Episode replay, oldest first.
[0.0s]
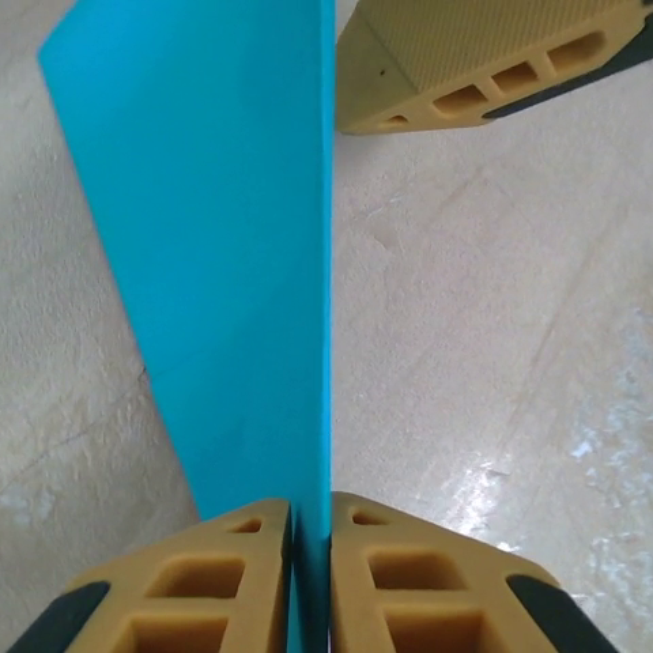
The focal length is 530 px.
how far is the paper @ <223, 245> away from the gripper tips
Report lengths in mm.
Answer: 58mm
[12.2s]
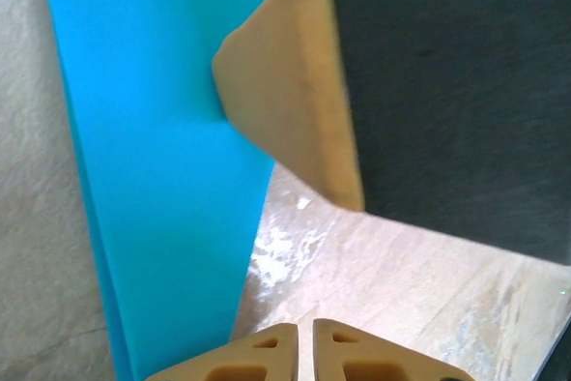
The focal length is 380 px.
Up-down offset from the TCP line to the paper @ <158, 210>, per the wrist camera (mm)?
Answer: 36mm up
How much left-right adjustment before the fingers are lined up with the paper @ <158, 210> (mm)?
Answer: 30mm to the left
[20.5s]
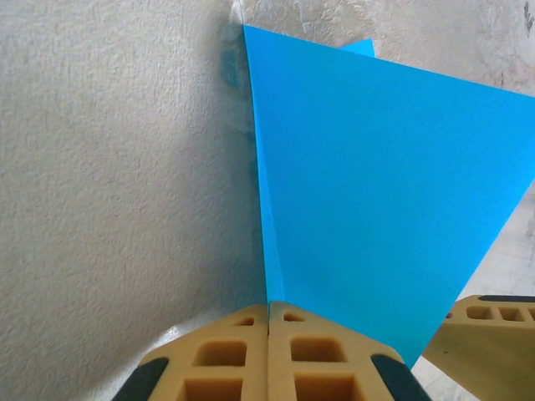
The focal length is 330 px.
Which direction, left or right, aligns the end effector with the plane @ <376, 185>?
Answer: right
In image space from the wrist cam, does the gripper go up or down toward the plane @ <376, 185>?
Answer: up
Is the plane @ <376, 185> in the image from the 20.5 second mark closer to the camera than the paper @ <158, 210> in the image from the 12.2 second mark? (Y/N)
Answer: N
